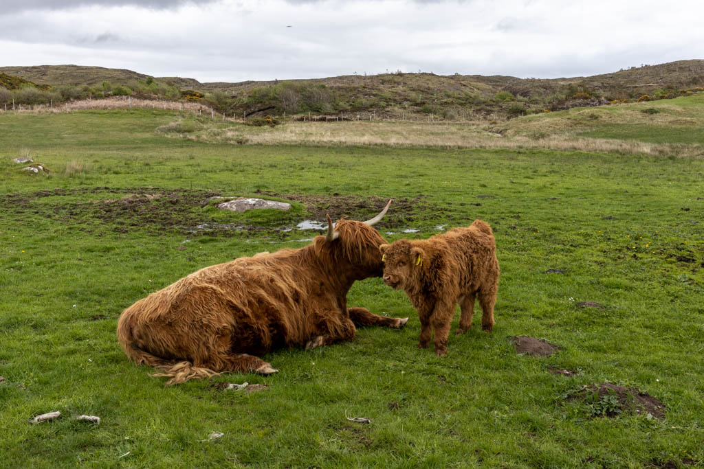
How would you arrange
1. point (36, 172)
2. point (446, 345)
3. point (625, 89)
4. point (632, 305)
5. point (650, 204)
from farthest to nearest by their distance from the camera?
point (625, 89)
point (36, 172)
point (650, 204)
point (632, 305)
point (446, 345)

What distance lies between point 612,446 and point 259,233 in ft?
36.7

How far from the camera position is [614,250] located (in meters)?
12.2

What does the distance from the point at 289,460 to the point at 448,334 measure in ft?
11.0

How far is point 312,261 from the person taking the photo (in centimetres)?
710

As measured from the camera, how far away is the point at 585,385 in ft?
17.4

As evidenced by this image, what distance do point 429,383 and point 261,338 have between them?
2.14 m

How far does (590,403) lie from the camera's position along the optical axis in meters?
5.03

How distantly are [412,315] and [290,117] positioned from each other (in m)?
54.5

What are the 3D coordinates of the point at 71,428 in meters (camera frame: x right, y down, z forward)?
(-2.55, 1.77, 4.47)

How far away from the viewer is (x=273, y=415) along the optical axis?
4.82 metres

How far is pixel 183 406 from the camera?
16.2ft

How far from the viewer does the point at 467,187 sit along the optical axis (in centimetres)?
2216

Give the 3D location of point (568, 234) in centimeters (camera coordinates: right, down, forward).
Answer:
(612, 0, 1383)

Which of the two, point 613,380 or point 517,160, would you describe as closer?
point 613,380

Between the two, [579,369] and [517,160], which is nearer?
[579,369]

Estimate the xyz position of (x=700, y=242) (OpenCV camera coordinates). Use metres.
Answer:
(8.84, 0.21, 12.45)

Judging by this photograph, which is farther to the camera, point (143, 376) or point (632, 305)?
point (632, 305)

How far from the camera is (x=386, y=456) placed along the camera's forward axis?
414 centimetres

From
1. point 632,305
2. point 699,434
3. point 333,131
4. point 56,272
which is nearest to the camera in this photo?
point 699,434

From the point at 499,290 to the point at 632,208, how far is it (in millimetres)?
10846

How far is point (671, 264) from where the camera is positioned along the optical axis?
10.8 m

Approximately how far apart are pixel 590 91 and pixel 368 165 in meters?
60.7
